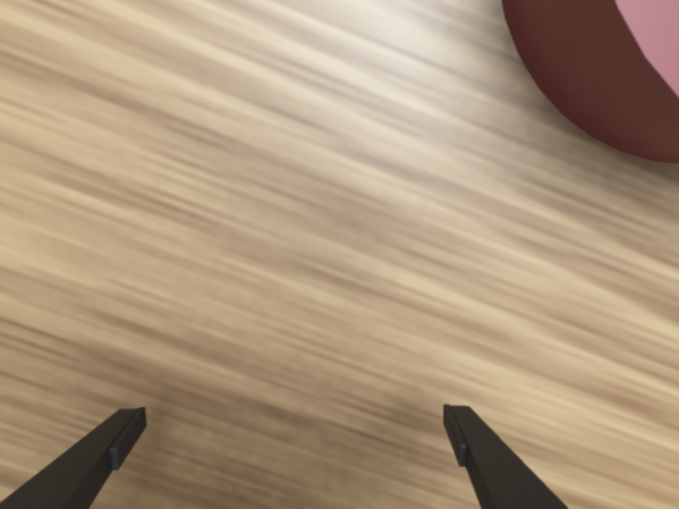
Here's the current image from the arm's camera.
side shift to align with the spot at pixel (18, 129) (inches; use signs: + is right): -2.8
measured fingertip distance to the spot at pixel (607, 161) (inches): 4.0
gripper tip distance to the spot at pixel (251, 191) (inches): 2.3
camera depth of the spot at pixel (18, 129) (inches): 5.4
